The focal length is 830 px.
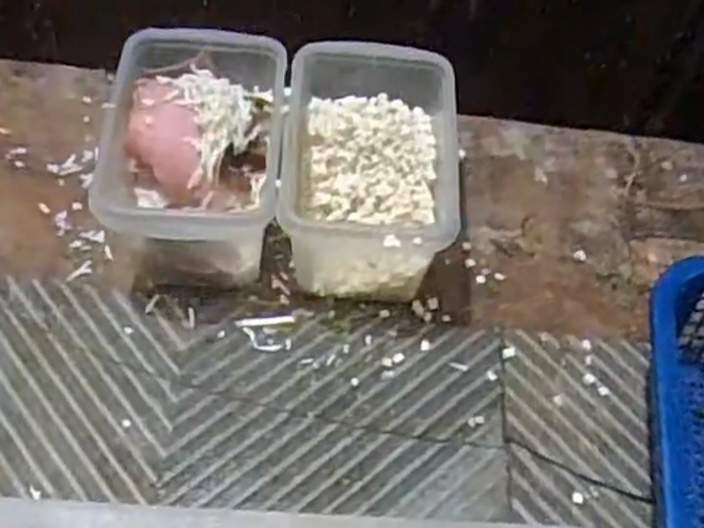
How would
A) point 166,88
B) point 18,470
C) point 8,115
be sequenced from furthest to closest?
point 8,115 > point 166,88 > point 18,470

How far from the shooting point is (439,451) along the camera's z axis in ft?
1.613

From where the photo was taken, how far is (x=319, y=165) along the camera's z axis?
1.804 feet

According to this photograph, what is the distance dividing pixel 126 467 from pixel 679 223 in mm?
421

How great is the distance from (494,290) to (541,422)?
0.100m

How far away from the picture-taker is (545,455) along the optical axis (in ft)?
1.626

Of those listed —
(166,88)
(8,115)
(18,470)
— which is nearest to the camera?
(18,470)

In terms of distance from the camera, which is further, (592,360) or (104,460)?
(592,360)

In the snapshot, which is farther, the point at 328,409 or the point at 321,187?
the point at 321,187

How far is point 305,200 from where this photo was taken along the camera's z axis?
55.4 centimetres

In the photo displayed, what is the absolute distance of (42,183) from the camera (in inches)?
22.89

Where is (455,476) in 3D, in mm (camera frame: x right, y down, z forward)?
(60, 124, 484)

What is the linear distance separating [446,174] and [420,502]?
0.637 feet

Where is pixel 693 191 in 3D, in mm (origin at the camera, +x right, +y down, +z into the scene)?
(256, -54, 623)

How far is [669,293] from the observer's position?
0.460m

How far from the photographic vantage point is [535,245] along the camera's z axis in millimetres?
582

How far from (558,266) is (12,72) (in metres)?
0.440

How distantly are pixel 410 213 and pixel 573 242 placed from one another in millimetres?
134

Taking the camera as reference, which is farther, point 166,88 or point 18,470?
point 166,88

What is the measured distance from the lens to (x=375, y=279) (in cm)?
52.8

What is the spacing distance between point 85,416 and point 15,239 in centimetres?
14.4

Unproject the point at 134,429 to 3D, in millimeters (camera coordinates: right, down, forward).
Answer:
(-127, 97, 485)

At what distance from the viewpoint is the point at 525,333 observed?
537mm
